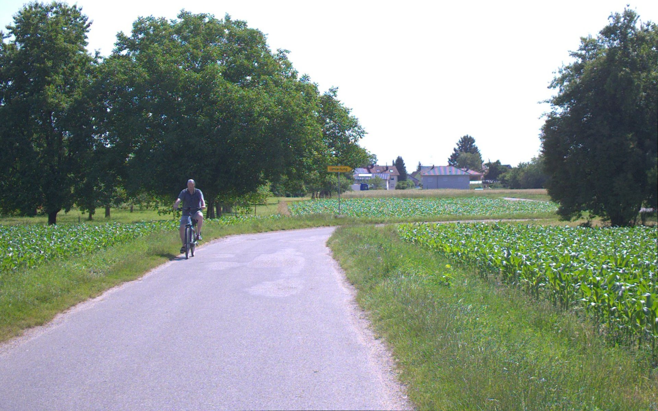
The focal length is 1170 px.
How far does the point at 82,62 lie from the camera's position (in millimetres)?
71152

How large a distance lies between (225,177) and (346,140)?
399 inches

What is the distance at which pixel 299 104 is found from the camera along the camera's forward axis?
6389 cm

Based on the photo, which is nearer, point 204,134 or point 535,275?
point 535,275

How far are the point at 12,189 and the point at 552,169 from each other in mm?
30862

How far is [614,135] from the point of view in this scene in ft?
171

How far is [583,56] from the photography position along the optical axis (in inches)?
2259

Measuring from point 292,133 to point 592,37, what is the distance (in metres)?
17.0

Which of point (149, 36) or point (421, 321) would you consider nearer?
point (421, 321)

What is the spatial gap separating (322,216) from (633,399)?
170ft

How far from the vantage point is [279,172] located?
6826cm

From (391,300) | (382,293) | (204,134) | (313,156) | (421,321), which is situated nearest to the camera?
(421,321)

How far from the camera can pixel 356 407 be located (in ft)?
27.7

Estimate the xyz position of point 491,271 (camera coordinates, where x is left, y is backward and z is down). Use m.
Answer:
(-3.01, -21.47, 1.27)

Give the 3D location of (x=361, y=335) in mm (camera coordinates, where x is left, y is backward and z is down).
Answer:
(-372, -12456, 1417)

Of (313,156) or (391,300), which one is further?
(313,156)

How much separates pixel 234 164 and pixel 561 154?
65.2 ft

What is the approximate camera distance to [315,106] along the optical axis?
65141 mm

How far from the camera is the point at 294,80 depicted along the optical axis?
69.2m

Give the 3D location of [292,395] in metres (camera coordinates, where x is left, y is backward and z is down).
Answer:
(0.26, -8.79, 1.45)

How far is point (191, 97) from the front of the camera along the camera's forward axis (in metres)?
65.5

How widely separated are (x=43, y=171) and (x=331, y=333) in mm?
57378

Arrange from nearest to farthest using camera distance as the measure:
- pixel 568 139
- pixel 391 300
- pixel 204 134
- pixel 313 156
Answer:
pixel 391 300 < pixel 568 139 < pixel 204 134 < pixel 313 156
